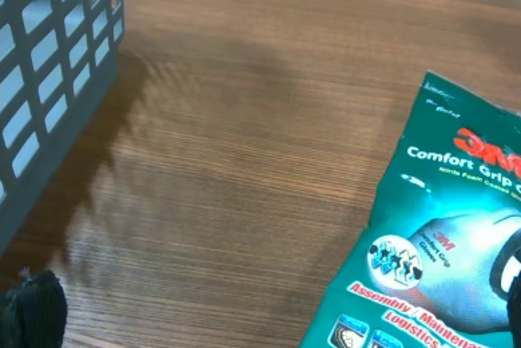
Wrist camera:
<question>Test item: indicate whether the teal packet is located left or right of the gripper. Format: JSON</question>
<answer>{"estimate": "right"}</answer>
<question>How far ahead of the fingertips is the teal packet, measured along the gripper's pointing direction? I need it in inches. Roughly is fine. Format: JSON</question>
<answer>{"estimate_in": 6}</answer>
